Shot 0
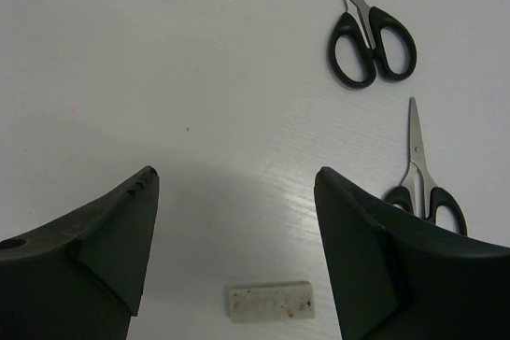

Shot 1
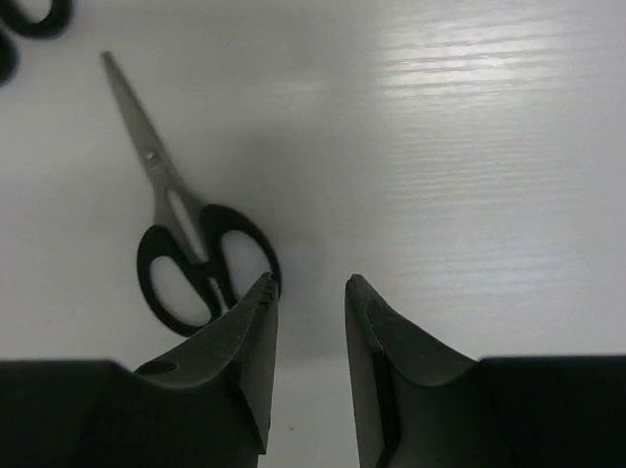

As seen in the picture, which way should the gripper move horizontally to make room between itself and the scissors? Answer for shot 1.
right

